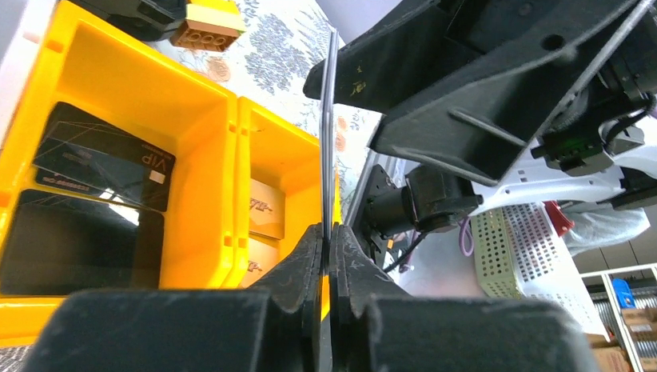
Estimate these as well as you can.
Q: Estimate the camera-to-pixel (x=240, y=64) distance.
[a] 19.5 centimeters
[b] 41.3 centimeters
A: b
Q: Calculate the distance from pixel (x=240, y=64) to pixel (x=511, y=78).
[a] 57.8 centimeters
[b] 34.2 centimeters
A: b
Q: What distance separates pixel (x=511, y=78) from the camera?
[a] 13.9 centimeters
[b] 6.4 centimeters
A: a
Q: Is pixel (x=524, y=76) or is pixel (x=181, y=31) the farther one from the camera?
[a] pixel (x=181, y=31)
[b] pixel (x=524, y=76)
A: a
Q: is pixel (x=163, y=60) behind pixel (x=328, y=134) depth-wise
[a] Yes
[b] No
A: a
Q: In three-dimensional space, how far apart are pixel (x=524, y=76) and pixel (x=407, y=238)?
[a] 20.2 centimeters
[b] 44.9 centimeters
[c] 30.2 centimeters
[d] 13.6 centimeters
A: b
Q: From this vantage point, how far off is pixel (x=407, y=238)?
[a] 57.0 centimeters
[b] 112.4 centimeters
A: a
